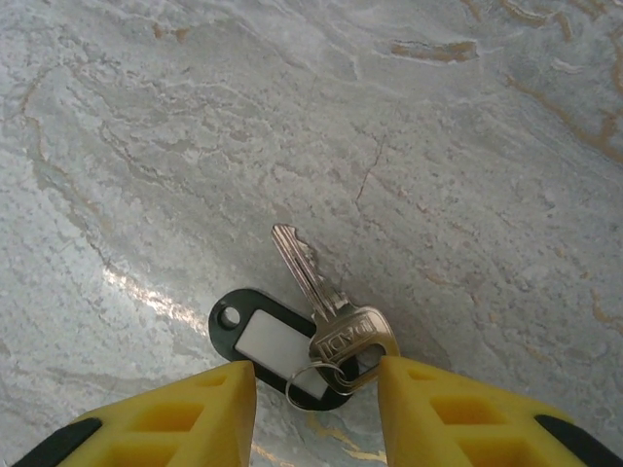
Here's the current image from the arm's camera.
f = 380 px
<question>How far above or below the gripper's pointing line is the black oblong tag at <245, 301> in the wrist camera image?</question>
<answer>That's 4 millimetres up, gripper frame.</answer>
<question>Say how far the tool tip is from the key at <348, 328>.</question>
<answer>Roughly 21 millimetres.</answer>
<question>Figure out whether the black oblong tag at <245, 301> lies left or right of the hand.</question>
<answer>left</answer>
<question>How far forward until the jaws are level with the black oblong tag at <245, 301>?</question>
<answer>27 millimetres along the approach axis.</answer>
